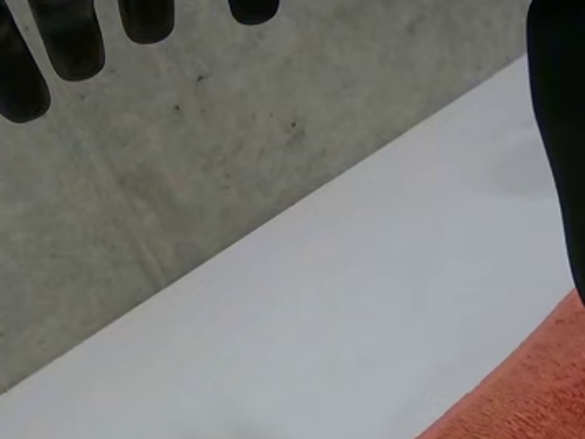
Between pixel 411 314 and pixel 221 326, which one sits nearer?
pixel 411 314

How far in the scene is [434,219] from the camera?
0.539 metres

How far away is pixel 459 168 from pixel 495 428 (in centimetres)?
36.2

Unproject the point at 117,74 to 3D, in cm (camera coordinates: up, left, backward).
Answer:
(13.6, 16.6, -61.7)

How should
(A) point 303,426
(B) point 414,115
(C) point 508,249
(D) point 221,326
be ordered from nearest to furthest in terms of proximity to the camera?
(A) point 303,426 → (C) point 508,249 → (D) point 221,326 → (B) point 414,115

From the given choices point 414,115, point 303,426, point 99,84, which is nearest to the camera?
point 303,426

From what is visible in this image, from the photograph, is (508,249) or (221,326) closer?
(508,249)

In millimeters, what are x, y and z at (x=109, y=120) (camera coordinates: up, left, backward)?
(93, 175, -617)

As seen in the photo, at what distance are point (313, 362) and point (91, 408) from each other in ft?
0.627

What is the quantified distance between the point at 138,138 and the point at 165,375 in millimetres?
255

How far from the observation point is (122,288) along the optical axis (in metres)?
0.639

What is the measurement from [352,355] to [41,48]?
39.6 centimetres

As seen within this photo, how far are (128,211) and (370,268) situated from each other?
0.263 meters

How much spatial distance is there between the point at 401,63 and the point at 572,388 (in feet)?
1.827

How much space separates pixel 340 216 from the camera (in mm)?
632

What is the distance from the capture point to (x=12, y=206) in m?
0.580

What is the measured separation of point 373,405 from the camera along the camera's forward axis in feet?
1.155

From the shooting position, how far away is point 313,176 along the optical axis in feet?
2.424

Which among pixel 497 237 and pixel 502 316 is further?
pixel 497 237

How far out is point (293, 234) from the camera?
2.108 feet

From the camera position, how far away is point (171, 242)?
66.1cm

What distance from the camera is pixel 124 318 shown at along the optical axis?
2.075 feet

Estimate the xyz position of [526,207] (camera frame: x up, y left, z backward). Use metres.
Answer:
(0.008, -0.175, -0.490)
